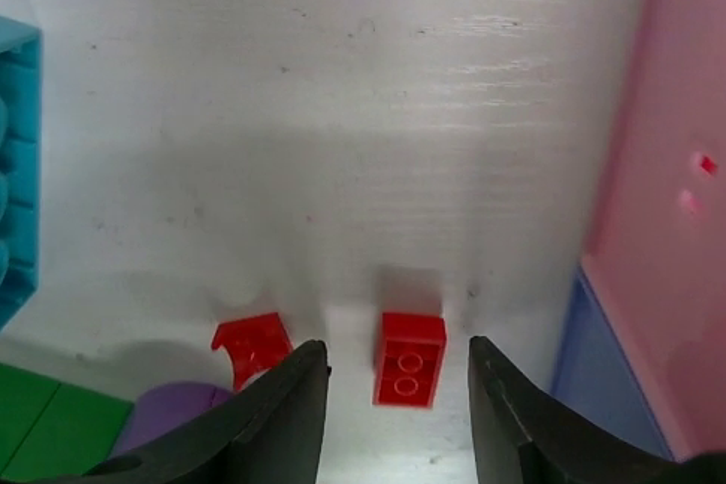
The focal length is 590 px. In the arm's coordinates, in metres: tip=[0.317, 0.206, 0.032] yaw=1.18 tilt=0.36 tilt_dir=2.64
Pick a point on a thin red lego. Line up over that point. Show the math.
Thin red lego: pixel (257, 344)
Where the gripper would land: (397, 350)
Gap right in the picture ≈ -0.036 m
Gap up in the picture ≈ 0.000 m
Picture right, in the arm's axes = (cos(yaw), sin(yaw)) = (cos(1.18), sin(1.18)) = (0.381, 0.925)
Picture up, in the arm's axes = (-sin(yaw), cos(yaw)) = (-0.925, 0.381)
Move = gap right × picture right + gap up × picture up = -0.036 × (0.381, 0.925) + 0.000 × (-0.925, 0.381) = (-0.014, -0.033) m
Target = tip + move = (0.317, 0.206) + (-0.014, -0.033) = (0.303, 0.173) m
Distance to move = √((-0.014)² + (-0.033)²) = 0.036 m
Already lined up (within 0.02 m)? 0.036 ≥ 0.02, so no
